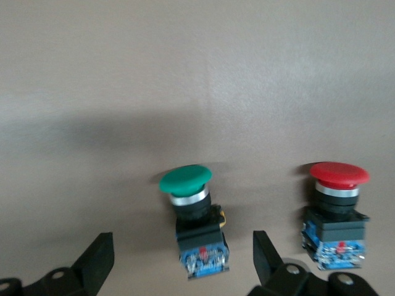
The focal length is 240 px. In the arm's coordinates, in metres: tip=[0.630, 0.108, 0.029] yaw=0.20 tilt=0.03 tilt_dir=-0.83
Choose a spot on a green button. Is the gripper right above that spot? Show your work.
Green button: pixel (192, 225)
Going straight down, the gripper lands at: (183, 231)
Error right in the picture: about 0.006 m
Error up in the picture: about 0.003 m
Picture right, in the arm's axes = (cos(yaw), sin(yaw)) = (cos(0.20), sin(0.20)) = (0.980, 0.199)
Picture up, in the arm's axes = (-sin(yaw), cos(yaw)) = (-0.199, 0.980)
Move = error right * picture right + error up * picture up = 0.006 * (0.980, 0.199) + 0.003 * (-0.199, 0.980) = (0.005, 0.004) m
Goal = tip + move = (0.630, 0.108) + (0.005, 0.004) = (0.635, 0.112) m
Distance to move = sqrt(0.005^2 + 0.004^2) = 0.006 m
Lined up (within 0.02 m)? 0.006 < 0.02, so yes
